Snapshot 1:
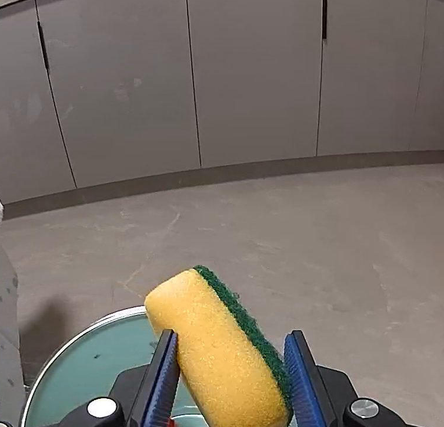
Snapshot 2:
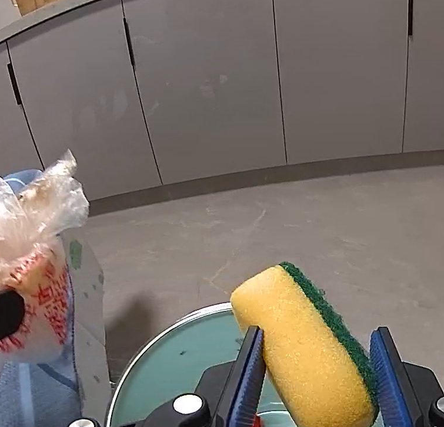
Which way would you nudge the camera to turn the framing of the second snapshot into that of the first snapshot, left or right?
right
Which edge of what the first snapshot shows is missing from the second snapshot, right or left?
right
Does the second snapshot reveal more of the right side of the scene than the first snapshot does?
no
